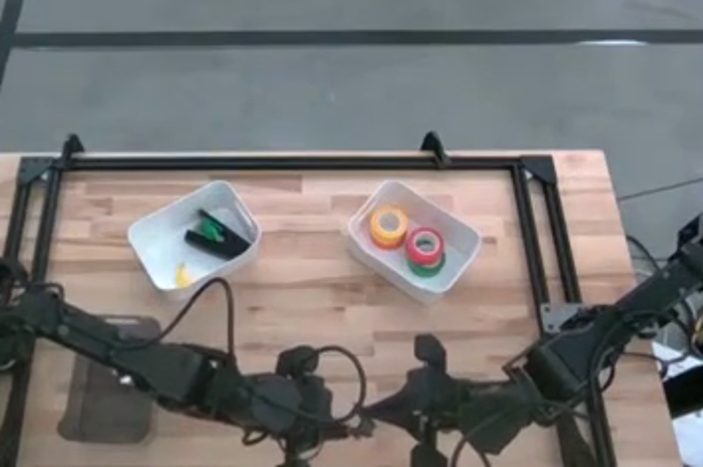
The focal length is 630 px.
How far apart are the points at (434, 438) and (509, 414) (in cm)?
13.9
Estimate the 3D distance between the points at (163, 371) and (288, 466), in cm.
18.8
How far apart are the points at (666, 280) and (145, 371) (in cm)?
57.4
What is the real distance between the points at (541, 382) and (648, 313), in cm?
13.4
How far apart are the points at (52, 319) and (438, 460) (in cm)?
47.6
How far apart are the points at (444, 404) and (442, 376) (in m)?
0.033
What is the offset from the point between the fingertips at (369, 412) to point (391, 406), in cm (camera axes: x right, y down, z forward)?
2.6, -1.2, -1.7
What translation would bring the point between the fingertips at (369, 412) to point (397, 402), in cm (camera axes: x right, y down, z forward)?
3.2, -2.0, -2.7
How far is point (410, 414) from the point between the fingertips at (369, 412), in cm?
7.2
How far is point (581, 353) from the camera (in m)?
0.698
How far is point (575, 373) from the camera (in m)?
0.696
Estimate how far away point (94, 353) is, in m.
0.684
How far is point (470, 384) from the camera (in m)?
0.764
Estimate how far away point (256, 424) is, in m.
0.755
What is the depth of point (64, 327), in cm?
67.5
